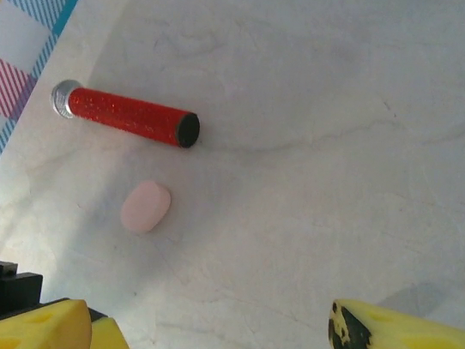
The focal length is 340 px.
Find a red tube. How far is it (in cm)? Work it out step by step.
Pixel: (159, 123)
Edges: (129, 131), (137, 100)
Size in pixels = √((137 − 129)² + (131 − 100)²) = 32 px
Actual size ≈ 3.6 cm
Depth = focal length × actual size ÷ size in pixels = 340 × 3.6 ÷ 32 = 38.2 cm
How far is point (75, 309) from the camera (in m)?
0.085
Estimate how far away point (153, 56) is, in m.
0.433
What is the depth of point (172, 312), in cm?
33.6
